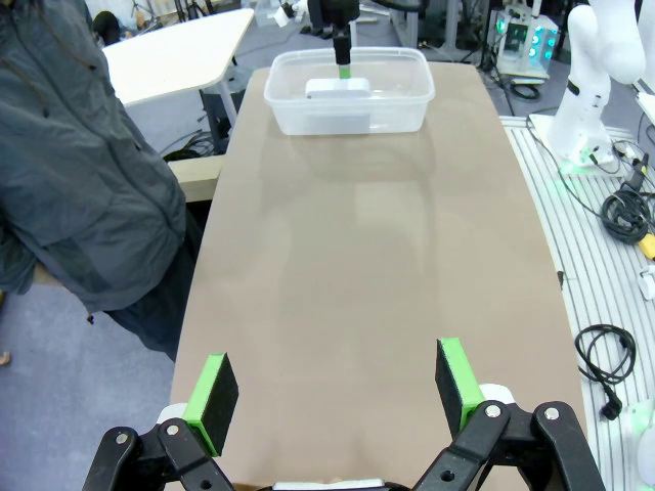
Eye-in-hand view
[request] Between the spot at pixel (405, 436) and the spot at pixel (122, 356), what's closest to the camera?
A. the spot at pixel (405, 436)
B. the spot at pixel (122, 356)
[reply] A.
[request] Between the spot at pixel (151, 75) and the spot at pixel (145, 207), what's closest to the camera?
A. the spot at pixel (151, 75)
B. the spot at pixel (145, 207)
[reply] B.
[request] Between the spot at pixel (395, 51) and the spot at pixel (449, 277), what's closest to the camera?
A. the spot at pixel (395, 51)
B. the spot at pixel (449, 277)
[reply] B.
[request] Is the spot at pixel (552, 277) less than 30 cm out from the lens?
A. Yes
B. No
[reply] B.
